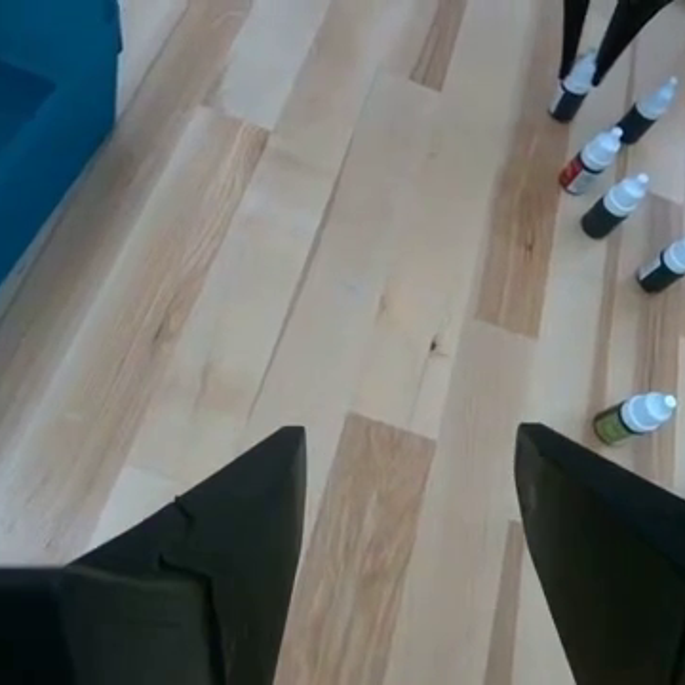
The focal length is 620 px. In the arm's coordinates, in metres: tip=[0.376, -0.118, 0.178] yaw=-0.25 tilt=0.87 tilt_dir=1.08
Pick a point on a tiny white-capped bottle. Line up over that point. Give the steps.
Tiny white-capped bottle: pixel (642, 415)
Where the gripper would land: (271, 583)
Gap right in the image ~ 0.166 m
Gap up in the image ~ 0.077 m
Image right, in the arm's axes = (cos(yaw), sin(yaw)) = (cos(-0.25), sin(-0.25)) = (0.969, -0.247)
Image up, in the arm's axes = (-sin(yaw), cos(yaw)) = (0.247, 0.969)
Move = gap right * image right + gap up * image up = 0.166 * (0.969, -0.247) + 0.077 * (0.247, 0.969) = (0.180, 0.034) m
Target = tip + move = (0.376, -0.118) + (0.180, 0.034) = (0.556, -0.084) m
Length of the move = sqrt(0.180**2 + 0.034**2) = 0.183 m
Lined up to begin with (within 0.02 m)? 0.183 >= 0.02, so no
